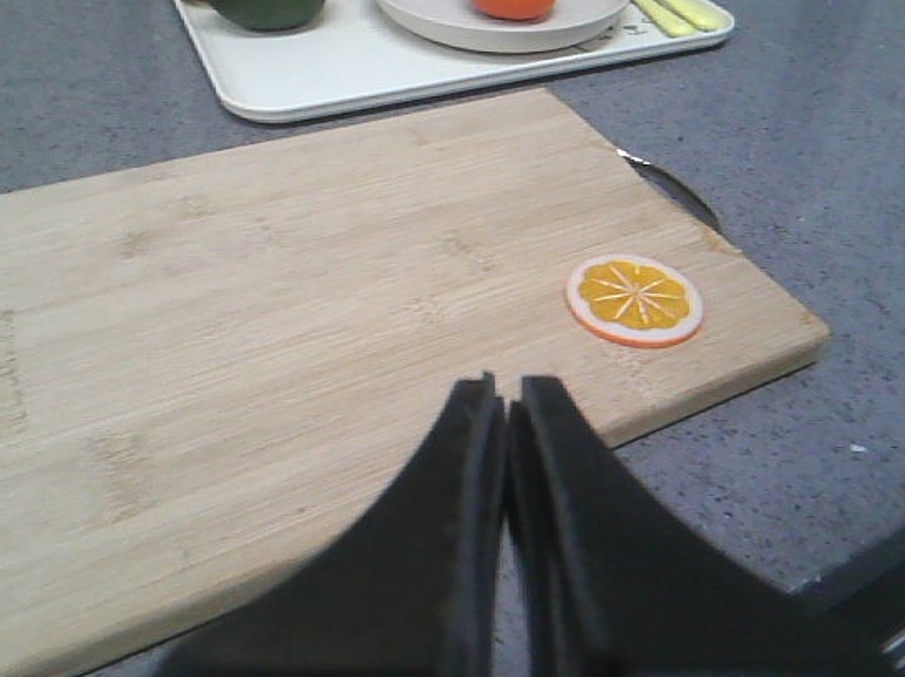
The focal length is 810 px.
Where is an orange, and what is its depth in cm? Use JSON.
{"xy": [635, 302], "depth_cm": 34.2}
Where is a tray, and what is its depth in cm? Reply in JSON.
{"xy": [351, 62], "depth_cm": 54.3}
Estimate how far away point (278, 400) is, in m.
0.296
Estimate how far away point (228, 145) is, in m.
0.459
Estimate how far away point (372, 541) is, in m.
0.075
